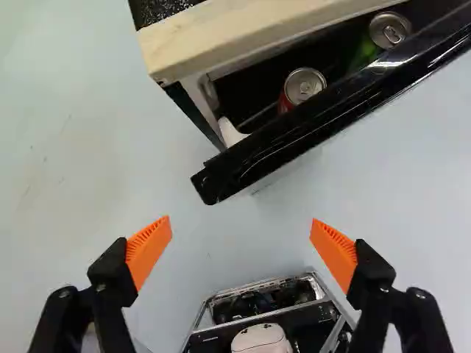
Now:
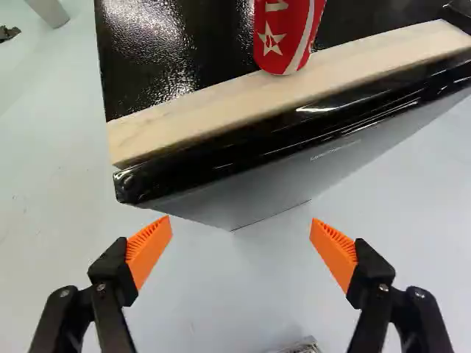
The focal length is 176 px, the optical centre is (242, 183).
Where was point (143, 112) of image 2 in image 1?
[171, 18]
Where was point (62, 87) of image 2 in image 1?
[59, 26]
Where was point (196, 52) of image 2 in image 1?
out of view
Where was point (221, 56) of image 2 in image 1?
out of view
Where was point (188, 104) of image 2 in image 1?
[219, 5]
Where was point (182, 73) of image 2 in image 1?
out of view
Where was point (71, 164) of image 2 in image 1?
[82, 112]
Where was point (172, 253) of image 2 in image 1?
[189, 197]
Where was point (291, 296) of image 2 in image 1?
[297, 235]
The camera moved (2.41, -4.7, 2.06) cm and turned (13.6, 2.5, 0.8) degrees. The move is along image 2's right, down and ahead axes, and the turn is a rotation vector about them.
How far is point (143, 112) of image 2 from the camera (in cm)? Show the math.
In image 1: (171, 18)
Lens distortion: small
With the camera's turn undone = (171, 18) rotated by (-13.6, -2.5, -0.8) degrees = (173, 82)
Parallax in x = 173 - 143 = 30 px
Pixels from centre = 173 - 242 = -69 px
Depth = (focal length × move right - pixels from centre × move ahead) / parallax = (176 × 2.41 - (-69) × 2.06) / 30 = (424.16 - (-142.14)) / 30 = 566.3 / 30 = 18.9 cm
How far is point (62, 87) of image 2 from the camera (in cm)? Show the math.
In image 1: (59, 26)
Lens distortion: too large to triangulate
Depth by eye ≈ 126.1 cm
